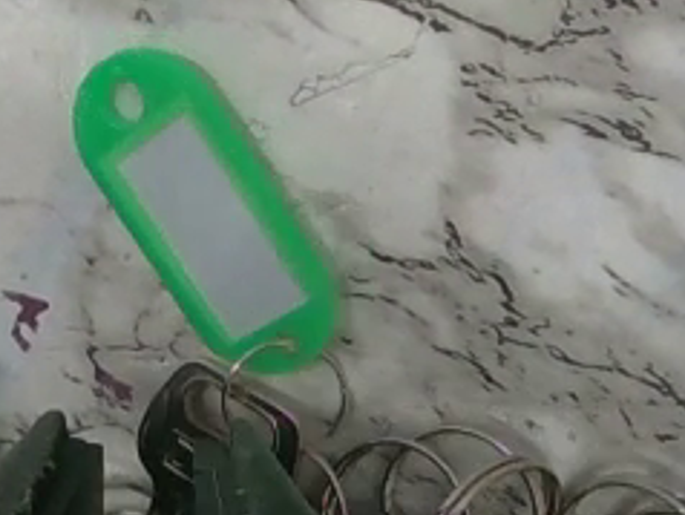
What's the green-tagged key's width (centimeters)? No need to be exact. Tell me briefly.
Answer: Approximately 2cm.
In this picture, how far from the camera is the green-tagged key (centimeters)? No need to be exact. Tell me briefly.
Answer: Looks like 15cm.
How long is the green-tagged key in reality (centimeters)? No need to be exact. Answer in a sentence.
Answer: It comes to about 5cm.
